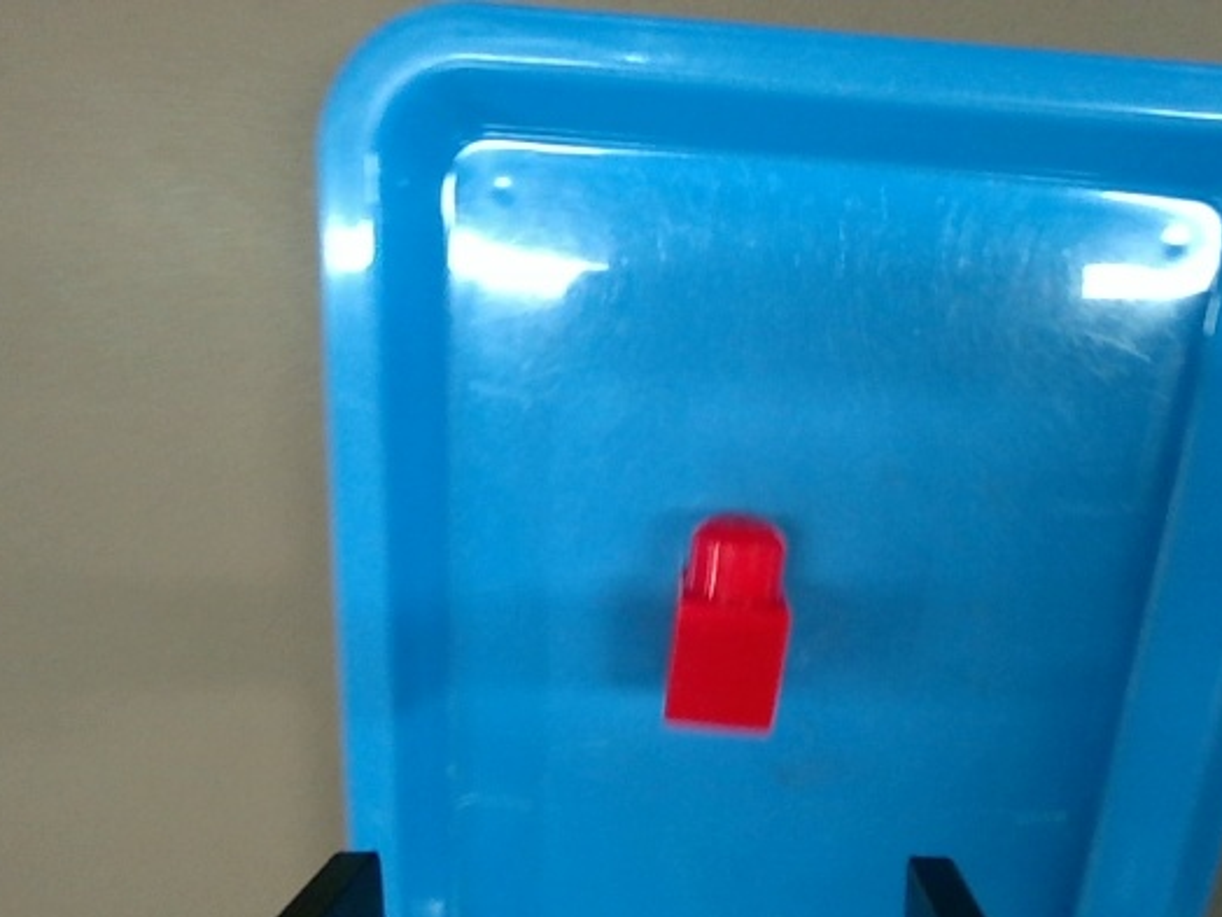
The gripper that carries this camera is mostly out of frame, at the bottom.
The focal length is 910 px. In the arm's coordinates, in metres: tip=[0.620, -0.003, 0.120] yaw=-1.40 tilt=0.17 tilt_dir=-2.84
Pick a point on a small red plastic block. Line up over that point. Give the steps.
Small red plastic block: pixel (731, 631)
Where the gripper would land: (657, 668)
Offset right in the image ≈ 0.021 m
Offset up in the image ≈ 0.023 m
Image right, in the arm's axes = (cos(yaw), sin(yaw)) = (cos(-1.40), sin(-1.40)) = (0.170, -0.985)
Image up, in the arm's axes = (-sin(yaw), cos(yaw)) = (0.985, 0.170)
Move = offset right × image right + offset up × image up = 0.021 × (0.170, -0.985) + 0.023 × (0.985, 0.170) = (0.026, -0.017) m
Goal = tip + move = (0.620, -0.003) + (0.026, -0.017) = (0.646, -0.020) m
Length of the move = √(0.026² + (-0.017)²) = 0.031 m
Lined up before the move (within 0.02 m)? 0.031 ≥ 0.02, so no
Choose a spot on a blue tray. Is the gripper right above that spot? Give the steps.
Blue tray: pixel (1001, 320)
Where the gripper would land: (657, 668)
Offset right in the image ≈ 0.100 m
Offset up in the image ≈ 0.104 m
Image right, in the arm's axes = (cos(yaw), sin(yaw)) = (cos(-1.40), sin(-1.40)) = (0.170, -0.985)
Image up, in the arm's axes = (-sin(yaw), cos(yaw)) = (0.985, 0.170)
Move = offset right × image right + offset up × image up = 0.100 × (0.170, -0.985) + 0.104 × (0.985, 0.170) = (0.119, -0.081) m
Goal = tip + move = (0.620, -0.003) + (0.119, -0.081) = (0.739, -0.084) m
Length of the move = √(0.119² + (-0.081)²) = 0.144 m
Lined up (within 0.02 m)? 0.144 ≥ 0.02, so no
